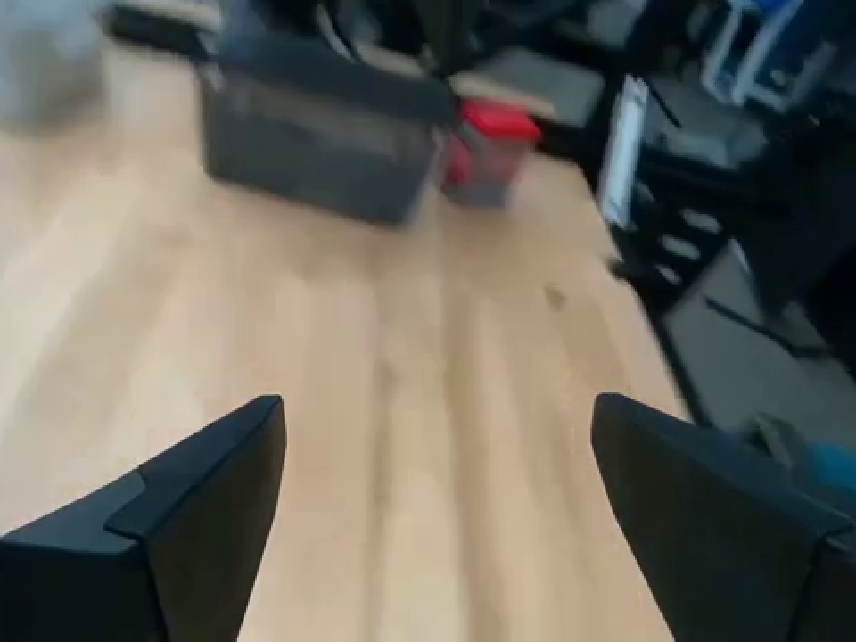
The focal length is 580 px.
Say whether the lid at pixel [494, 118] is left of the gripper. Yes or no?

no

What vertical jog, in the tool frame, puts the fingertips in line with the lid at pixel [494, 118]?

2 inches up

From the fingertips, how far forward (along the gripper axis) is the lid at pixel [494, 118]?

17 inches

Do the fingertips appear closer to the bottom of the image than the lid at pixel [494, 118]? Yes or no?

yes

